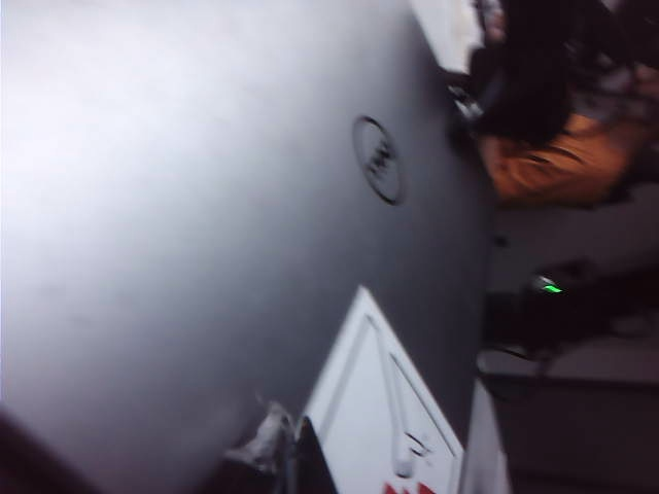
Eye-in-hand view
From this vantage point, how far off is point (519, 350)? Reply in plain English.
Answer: From the lens, point (519, 350) is about 49.8 cm away.
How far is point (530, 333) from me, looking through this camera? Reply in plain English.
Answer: Measured from the camera, point (530, 333) is 48.4 cm away.
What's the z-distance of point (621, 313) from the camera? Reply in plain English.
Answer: The depth of point (621, 313) is 44.6 cm.
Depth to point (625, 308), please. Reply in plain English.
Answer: The estimated depth of point (625, 308) from the camera is 44.4 cm.
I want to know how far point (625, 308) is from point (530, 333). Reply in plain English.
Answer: The vector from point (625, 308) to point (530, 333) has a length of 8.9 cm.
